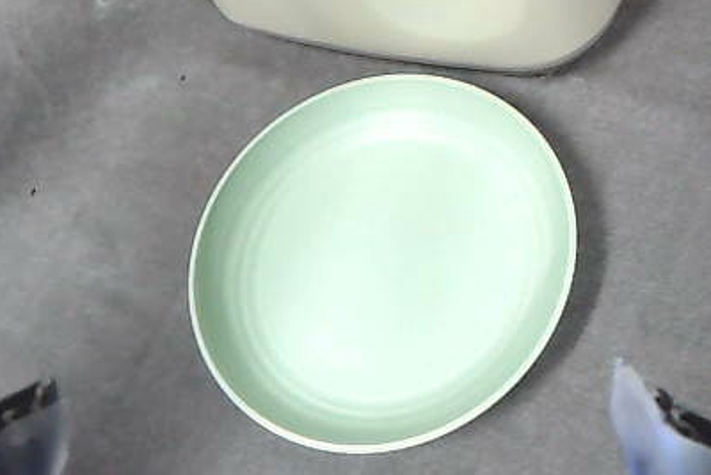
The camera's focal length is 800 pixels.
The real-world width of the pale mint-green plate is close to 7.7 inches.
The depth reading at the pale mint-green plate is 16.2 inches.
